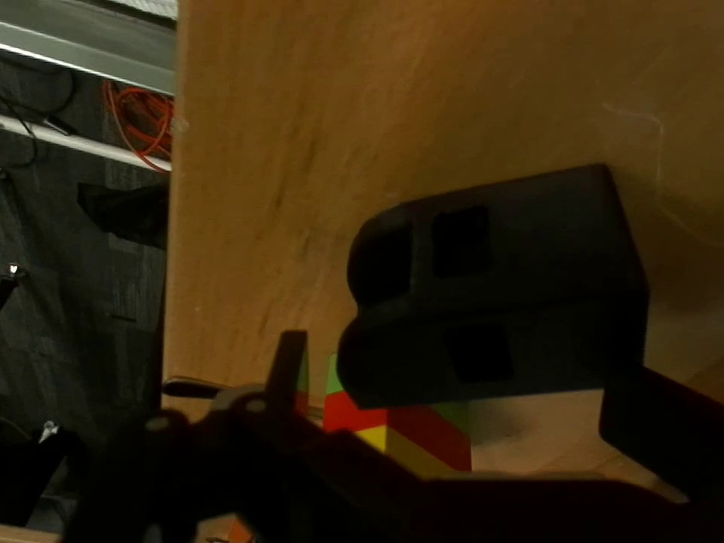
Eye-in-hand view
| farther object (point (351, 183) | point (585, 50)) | point (351, 183) |
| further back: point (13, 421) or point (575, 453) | point (13, 421) |
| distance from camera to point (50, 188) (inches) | 60.7 |
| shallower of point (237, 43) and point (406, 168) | point (237, 43) |
